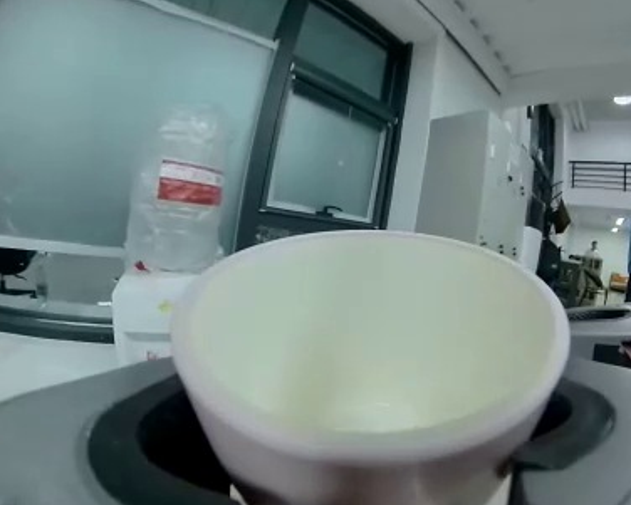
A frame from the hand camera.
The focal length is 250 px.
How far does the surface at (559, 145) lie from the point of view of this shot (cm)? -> 401.5 centimetres
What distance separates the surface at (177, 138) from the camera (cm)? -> 56.9 centimetres
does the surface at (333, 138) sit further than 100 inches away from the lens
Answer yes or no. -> no
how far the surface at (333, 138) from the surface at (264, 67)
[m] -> 0.555 metres
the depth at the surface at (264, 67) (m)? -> 1.137 metres
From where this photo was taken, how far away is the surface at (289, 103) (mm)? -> 1248 millimetres
